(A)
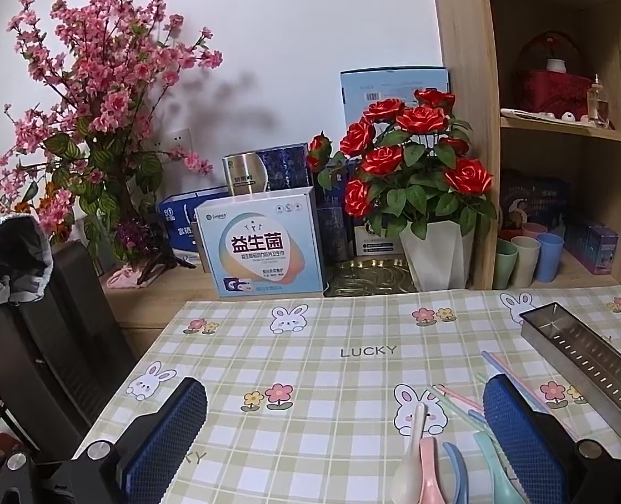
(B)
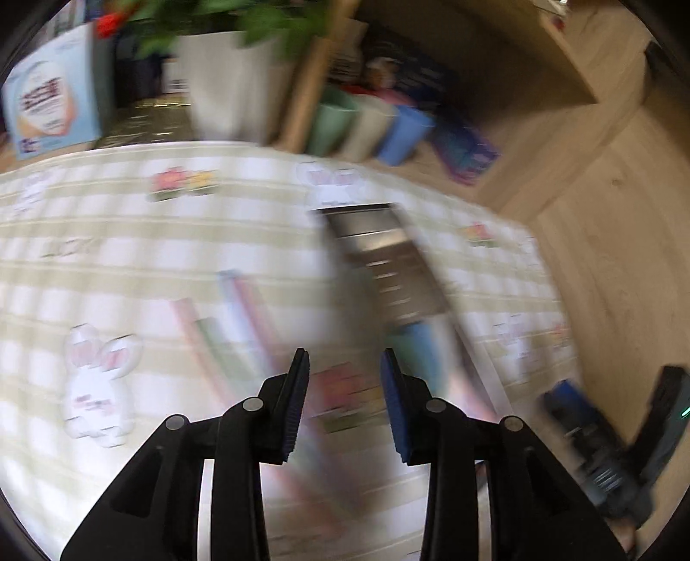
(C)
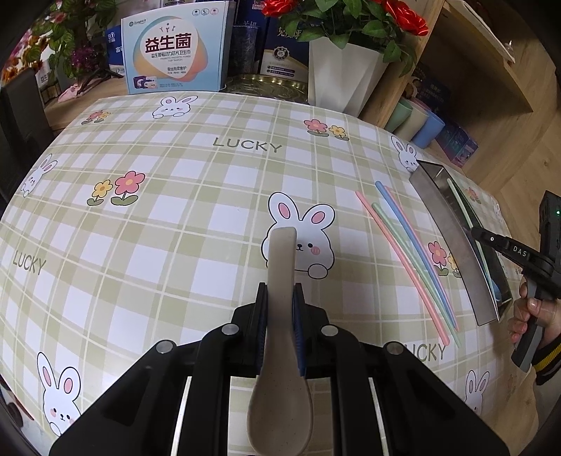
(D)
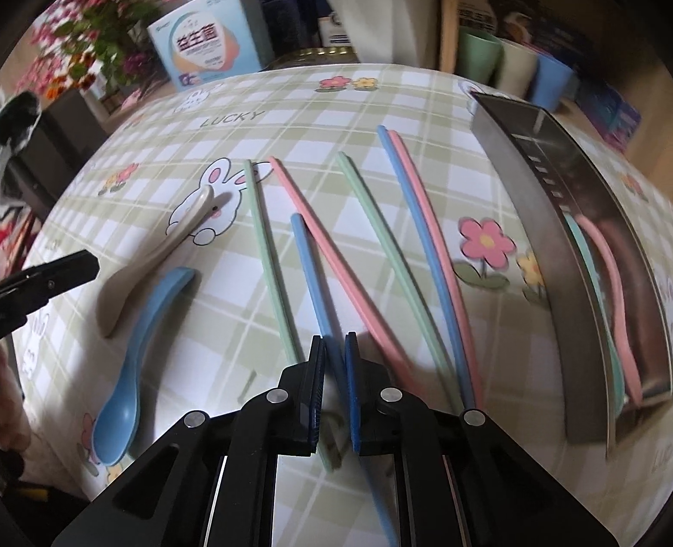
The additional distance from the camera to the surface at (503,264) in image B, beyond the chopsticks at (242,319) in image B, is 0.189 metres.
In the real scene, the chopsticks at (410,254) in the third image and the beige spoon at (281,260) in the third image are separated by 0.182 metres, point to point.
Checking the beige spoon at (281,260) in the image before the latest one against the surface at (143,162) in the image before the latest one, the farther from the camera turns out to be the surface at (143,162) in the image before the latest one.
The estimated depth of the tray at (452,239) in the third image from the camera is 0.244 metres.
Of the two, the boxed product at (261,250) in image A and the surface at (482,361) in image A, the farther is the boxed product at (261,250) in image A.
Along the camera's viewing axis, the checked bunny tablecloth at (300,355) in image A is 0.559 metres out.
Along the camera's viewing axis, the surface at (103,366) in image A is 0.714 metres out.
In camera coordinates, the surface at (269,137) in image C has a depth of 0.294 metres.
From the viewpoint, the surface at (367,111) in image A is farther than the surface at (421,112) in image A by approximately 0.095 metres.
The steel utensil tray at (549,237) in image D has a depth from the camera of 0.120 metres.
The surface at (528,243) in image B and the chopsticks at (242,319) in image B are 0.575 metres apart.
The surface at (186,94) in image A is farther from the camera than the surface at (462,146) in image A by 0.324 metres.
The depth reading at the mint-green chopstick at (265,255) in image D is 0.159 metres.
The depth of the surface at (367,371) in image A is 0.498 metres.
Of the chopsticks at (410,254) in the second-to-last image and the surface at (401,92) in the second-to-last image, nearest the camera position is the chopsticks at (410,254) in the second-to-last image.
